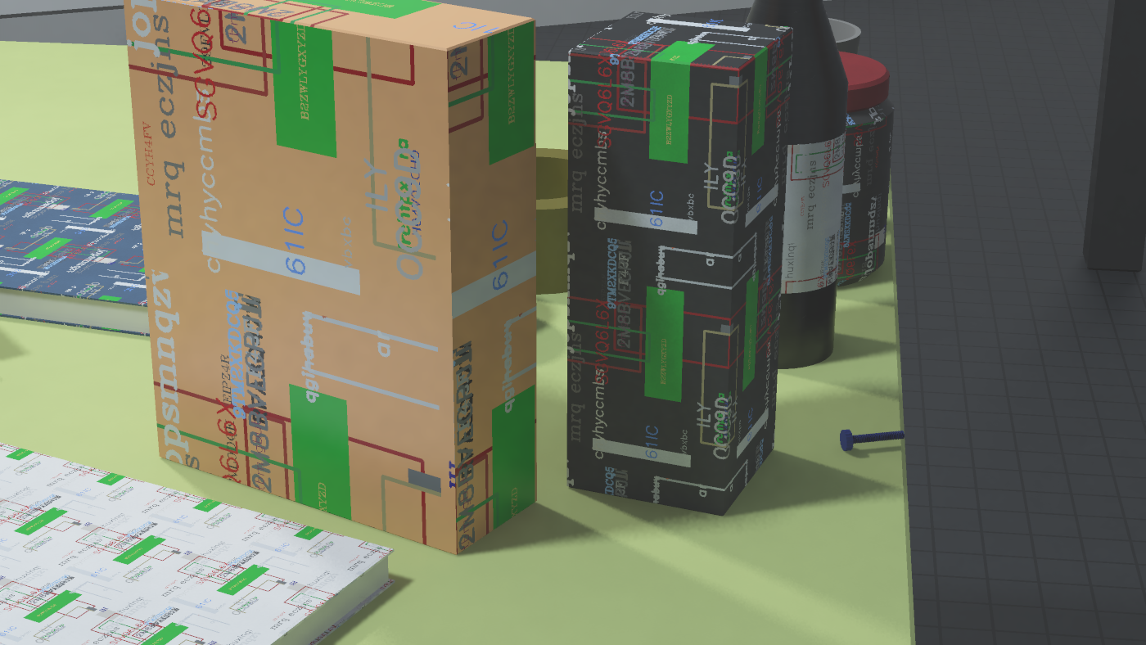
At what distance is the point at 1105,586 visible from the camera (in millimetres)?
2095

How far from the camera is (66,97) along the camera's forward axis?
145.9cm

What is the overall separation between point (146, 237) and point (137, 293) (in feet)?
0.609

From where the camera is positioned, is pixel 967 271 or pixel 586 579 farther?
pixel 967 271

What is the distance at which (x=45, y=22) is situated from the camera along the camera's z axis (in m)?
3.866

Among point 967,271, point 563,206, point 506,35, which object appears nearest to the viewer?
point 506,35

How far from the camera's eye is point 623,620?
79.4 centimetres

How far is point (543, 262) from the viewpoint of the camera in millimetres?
1104

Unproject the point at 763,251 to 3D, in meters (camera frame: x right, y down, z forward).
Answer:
(0.080, -0.030, 0.870)

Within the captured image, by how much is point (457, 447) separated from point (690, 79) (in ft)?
0.563

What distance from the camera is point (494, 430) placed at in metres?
0.844

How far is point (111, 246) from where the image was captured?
1.127 m

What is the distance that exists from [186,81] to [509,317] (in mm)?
162

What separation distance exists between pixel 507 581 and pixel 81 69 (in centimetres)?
83.4

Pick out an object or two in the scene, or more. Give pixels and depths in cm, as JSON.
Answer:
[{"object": "box", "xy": [343, 253], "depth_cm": 82.2}]

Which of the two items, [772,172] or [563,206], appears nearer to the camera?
[772,172]

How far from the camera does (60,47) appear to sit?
5.207 ft

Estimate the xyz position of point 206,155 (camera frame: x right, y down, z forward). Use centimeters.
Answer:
(-15.0, -6.8, 84.7)
